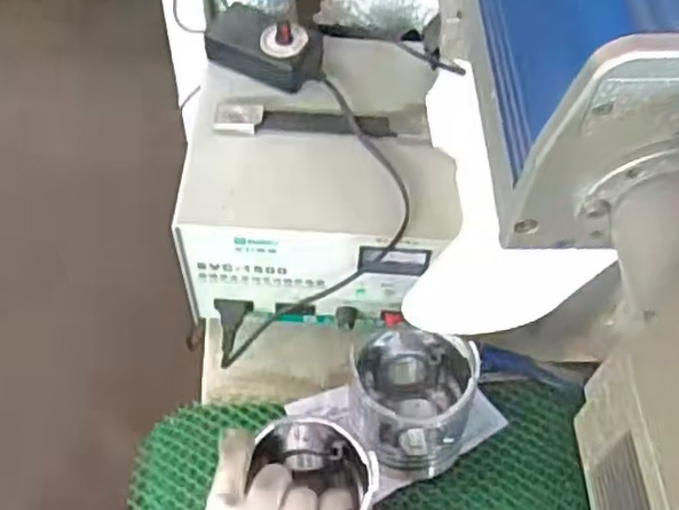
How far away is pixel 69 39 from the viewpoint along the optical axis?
6.899 feet

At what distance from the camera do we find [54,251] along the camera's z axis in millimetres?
1275

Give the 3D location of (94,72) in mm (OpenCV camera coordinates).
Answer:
(-706, -524, 2166)

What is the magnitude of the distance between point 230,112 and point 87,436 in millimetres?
887

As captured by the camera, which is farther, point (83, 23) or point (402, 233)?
point (83, 23)

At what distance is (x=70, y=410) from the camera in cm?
128.9

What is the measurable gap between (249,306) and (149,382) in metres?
0.73

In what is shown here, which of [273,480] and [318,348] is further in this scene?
[318,348]

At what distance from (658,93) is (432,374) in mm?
388

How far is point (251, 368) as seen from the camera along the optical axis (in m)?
0.65

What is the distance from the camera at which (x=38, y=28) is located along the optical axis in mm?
2051

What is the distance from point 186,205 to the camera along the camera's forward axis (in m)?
0.55

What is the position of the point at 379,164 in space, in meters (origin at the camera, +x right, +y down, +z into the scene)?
(0.028, -0.065, 0.551)

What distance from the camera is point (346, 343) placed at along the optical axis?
651mm

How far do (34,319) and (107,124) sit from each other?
3.544 feet

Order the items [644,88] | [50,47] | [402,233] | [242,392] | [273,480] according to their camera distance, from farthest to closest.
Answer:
[50,47]
[242,392]
[402,233]
[273,480]
[644,88]

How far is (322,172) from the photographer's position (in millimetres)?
552

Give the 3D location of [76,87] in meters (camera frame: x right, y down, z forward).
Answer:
(-0.758, -0.481, 2.161)

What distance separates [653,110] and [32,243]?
1.20 meters

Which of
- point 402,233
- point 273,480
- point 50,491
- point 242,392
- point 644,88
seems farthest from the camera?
point 50,491

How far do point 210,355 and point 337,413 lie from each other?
0.12 meters

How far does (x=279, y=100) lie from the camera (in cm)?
60.2

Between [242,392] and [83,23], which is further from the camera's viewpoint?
[83,23]
